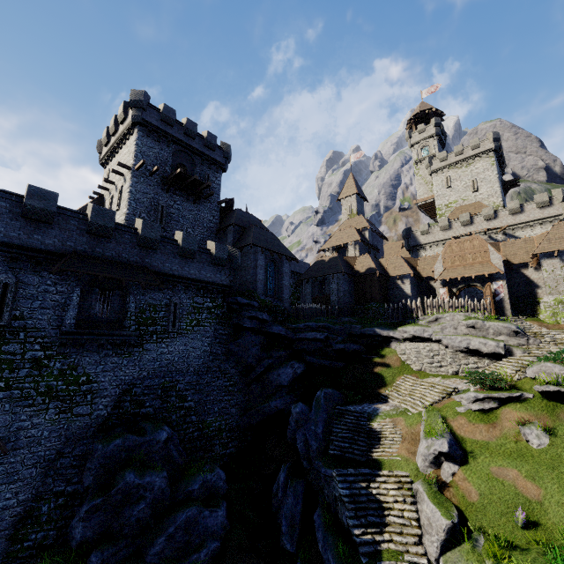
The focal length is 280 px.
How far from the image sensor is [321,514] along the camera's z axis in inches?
594

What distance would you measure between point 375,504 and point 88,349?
1802 centimetres

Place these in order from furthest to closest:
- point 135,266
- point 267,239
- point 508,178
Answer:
point 508,178, point 267,239, point 135,266

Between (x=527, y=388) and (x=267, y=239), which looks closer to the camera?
(x=527, y=388)

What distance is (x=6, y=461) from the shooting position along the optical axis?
13.9m

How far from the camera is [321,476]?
16844mm

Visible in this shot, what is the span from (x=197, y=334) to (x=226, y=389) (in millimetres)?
5186

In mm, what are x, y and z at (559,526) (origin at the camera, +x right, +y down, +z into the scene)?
(11195, 9878, 11391)

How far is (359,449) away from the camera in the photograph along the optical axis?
17.6m

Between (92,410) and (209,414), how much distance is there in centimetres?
787

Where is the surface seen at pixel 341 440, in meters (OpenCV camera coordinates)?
(3.85, 10.24, 18.25)

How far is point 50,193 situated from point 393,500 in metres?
24.6

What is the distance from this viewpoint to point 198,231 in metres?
30.5

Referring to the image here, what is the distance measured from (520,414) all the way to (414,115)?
214 ft

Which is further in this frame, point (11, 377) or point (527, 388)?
point (527, 388)

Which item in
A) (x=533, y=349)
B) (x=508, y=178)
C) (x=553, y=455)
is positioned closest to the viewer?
(x=553, y=455)

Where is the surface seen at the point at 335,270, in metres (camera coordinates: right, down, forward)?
(6.63, -1.48, 35.09)

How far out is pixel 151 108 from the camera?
27844 millimetres

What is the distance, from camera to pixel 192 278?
22359mm

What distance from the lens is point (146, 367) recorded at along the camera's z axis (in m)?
19.3

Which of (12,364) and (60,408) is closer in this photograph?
(12,364)

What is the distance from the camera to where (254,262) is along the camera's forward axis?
2805cm

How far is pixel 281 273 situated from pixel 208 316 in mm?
10327
